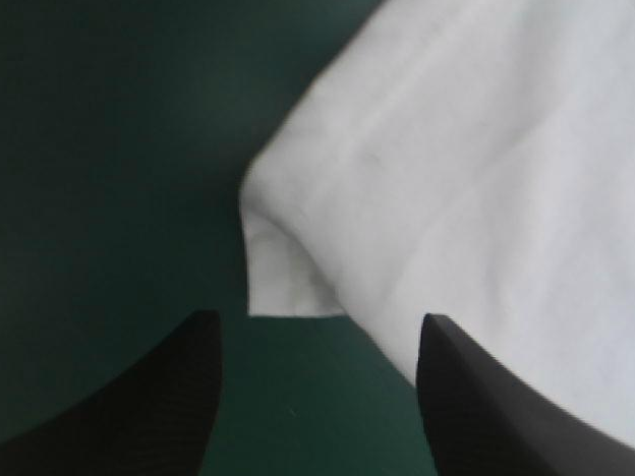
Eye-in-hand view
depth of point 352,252 about 6.2 inches
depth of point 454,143 about 5.9 inches
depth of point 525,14 about 5.5 inches
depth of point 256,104 about 5.7 inches
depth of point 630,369 about 6.8 inches
